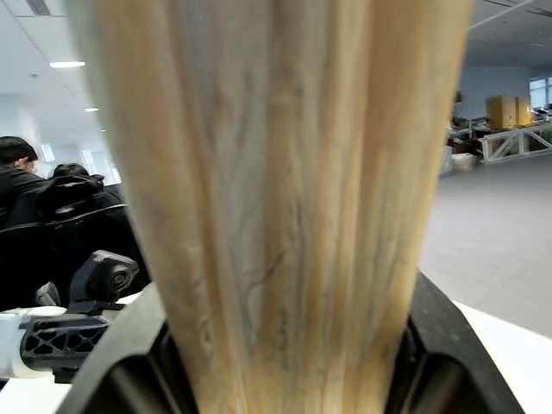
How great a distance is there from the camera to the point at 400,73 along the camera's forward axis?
41mm

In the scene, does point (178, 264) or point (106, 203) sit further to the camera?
point (106, 203)

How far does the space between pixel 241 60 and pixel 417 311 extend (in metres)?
0.063

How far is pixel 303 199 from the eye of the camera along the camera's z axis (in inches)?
1.92

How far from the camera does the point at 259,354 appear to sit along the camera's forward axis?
0.062m

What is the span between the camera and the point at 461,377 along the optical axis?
0.162 feet

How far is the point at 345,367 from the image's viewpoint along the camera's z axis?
0.206 ft

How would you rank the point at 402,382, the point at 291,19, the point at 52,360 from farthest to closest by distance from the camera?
the point at 52,360
the point at 402,382
the point at 291,19

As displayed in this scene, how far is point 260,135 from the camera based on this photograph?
0.146ft

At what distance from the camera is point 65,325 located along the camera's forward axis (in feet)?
0.740

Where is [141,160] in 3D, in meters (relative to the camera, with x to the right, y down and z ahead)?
(-0.025, -0.011, 0.046)

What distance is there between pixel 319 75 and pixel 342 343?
0.180 ft

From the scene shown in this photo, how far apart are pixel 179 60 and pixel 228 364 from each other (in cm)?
6.3

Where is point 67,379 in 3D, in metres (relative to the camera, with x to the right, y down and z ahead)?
(-0.186, 0.137, 0.223)

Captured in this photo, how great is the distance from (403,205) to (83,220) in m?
0.933

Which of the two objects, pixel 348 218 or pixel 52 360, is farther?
pixel 52 360

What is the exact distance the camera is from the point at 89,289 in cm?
27.1

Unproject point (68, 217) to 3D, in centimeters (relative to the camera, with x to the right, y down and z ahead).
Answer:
(-62.7, -1.0, 76.4)

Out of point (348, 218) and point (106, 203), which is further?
point (106, 203)

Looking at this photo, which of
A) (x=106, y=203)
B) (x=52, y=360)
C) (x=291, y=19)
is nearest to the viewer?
(x=291, y=19)

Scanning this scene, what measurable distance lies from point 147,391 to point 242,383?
0.070ft

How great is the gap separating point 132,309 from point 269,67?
63 mm

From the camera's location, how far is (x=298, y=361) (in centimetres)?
6.2
